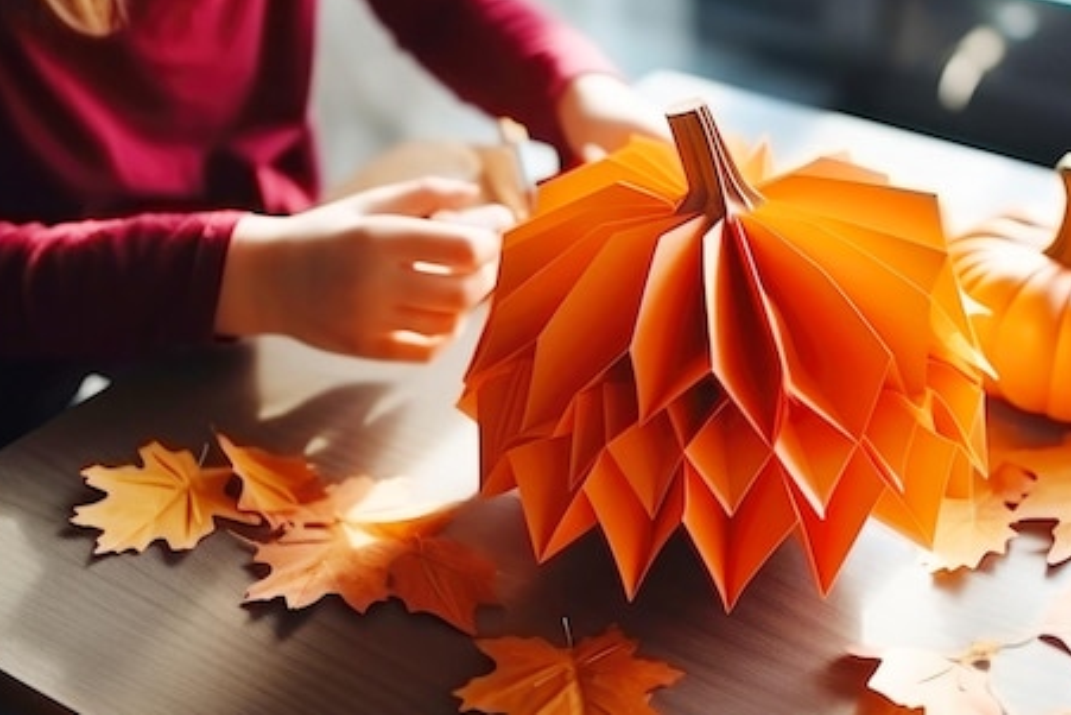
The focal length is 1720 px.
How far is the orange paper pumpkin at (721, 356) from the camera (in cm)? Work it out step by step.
Edges: (463, 379), (987, 375)
Physical size ≈ 19.5 cm
Size in pixels = √((987 − 463)² + (379 − 375)²) = 524 px
Depth = focal length × physical size ÷ size in pixels = 1720 × 19.5 ÷ 524 = 64.0 cm
